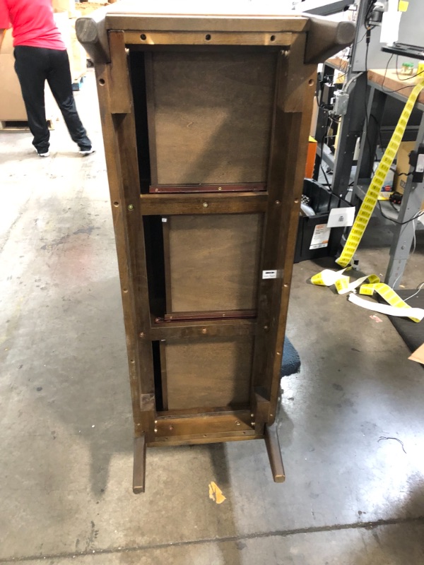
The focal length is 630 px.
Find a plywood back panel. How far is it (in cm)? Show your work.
Position in the image: (210, 116)
Opposite edges: (193, 182), (227, 52)
Size in pixels = sqrt((227 - 193)**2 + (182 - 52)**2) = 134 px
Actual size ~ 39.2 cm
Distance = focal length * actual size / size in pixels = 630 * 39.2 / 134 = 184.3 cm
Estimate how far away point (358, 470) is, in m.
2.328
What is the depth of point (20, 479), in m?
2.290
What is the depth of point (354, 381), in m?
2.662
